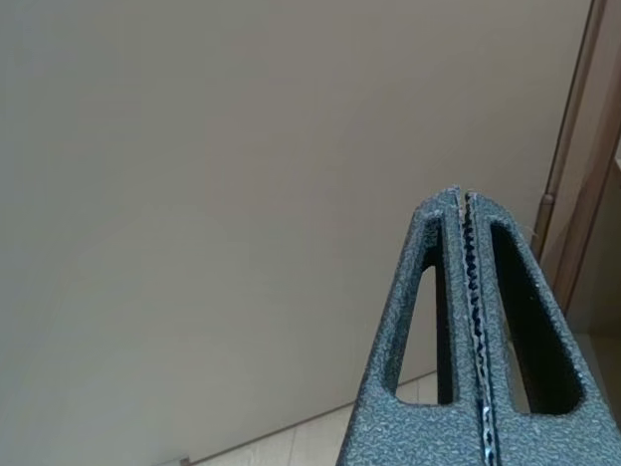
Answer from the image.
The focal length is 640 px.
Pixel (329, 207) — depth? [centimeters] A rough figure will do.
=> About 78 centimeters from the camera.
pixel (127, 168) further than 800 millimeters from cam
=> No
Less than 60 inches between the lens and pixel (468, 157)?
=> Yes
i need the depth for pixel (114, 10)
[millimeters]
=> It's about 584 millimeters away.
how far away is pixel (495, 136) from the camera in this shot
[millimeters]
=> I'd say 821 millimeters.
